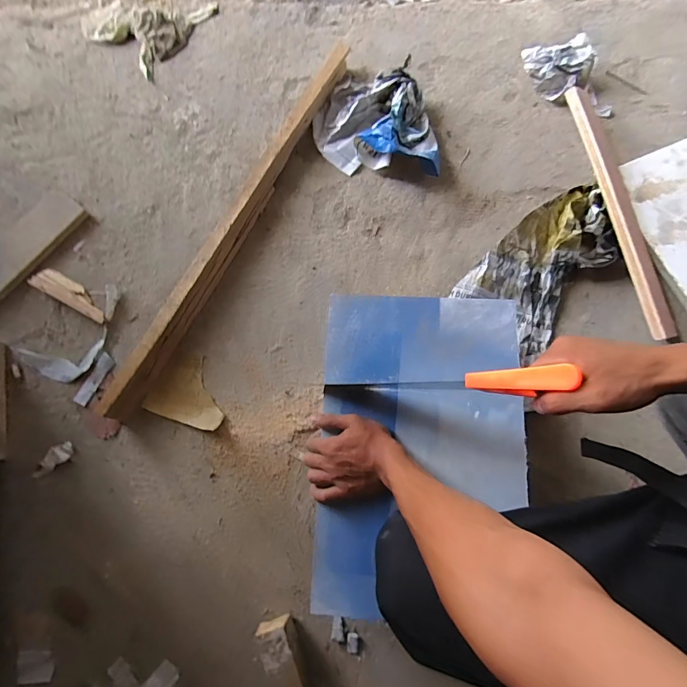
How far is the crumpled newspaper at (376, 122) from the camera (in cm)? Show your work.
Edges: (312, 131), (433, 131)
True span: about 22.4 cm
Span in the image = 433 - 312 = 121 px
Focal length: about 360 px
Depth = focal length * true span / span in the image = 360 * 22.4 / 121 = 66.6 cm
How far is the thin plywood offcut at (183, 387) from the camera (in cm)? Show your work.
Edges: (152, 387), (224, 419)
True span: about 13.0 cm
Span in the image = sqrt((224 - 152)^2 + (419 - 387)^2) = 79 px
Depth = focal length * true span / span in the image = 360 * 13.0 / 79 = 59.2 cm
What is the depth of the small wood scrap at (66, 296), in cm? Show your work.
Edges: (29, 278), (105, 321)
True span: about 15.3 cm
Span in the image = sqrt((105 - 29)^2 + (321 - 278)^2) = 87 px
Depth = focal length * true span / span in the image = 360 * 15.3 / 87 = 63.3 cm
